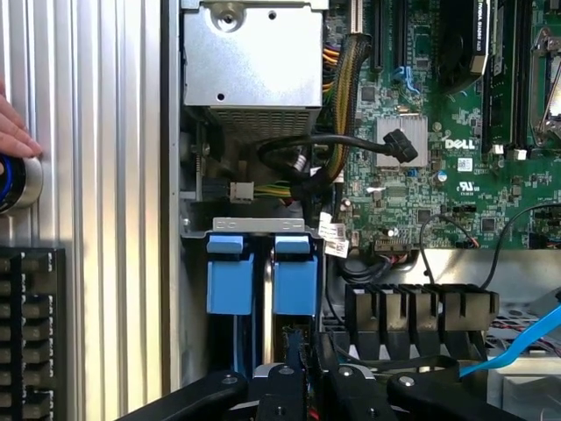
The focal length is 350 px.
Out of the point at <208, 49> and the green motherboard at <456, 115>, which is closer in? Of the point at <208, 49> and the green motherboard at <456, 115>, nearest the camera position is the point at <208, 49>.
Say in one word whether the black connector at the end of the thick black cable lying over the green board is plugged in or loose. Loose
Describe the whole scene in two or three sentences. The inside of a computer is seen from above, with a metal box at the top, two blue carriers below it and a green Dell circuit board on the right. Cables run between the parts, and black gripper parts reach in from the bottom edge. On the left are a ridged metal surface, a black rack-like object and part of a person's hand.
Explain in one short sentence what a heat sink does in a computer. It draws heat away from a hot component and releases it into the air.
